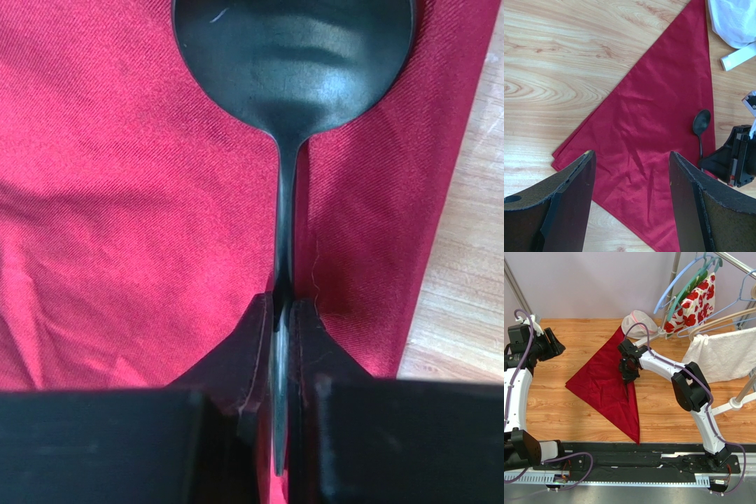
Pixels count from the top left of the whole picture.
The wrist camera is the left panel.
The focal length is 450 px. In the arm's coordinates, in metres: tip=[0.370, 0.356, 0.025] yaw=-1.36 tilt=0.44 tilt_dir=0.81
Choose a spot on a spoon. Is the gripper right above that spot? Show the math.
Spoon: at (292, 48)
Going straight down, the gripper lands at: (280, 295)
Offset right in the image ~ 0.007 m
Offset up in the image ~ 0.078 m
Image right, in the arm's axes = (cos(yaw), sin(yaw)) = (cos(-1.36), sin(-1.36)) = (0.209, -0.978)
Image up, in the arm's axes = (-sin(yaw), cos(yaw)) = (0.978, 0.209)
Move = offset right * image right + offset up * image up = 0.007 * (0.209, -0.978) + 0.078 * (0.978, 0.209) = (0.078, 0.009) m
Target = tip + move = (0.370, 0.356) + (0.078, 0.009) = (0.448, 0.365) m
Distance to move = sqrt(0.078**2 + 0.009**2) = 0.079 m
Lined up (within 0.02 m)? 0.079 >= 0.02, so no
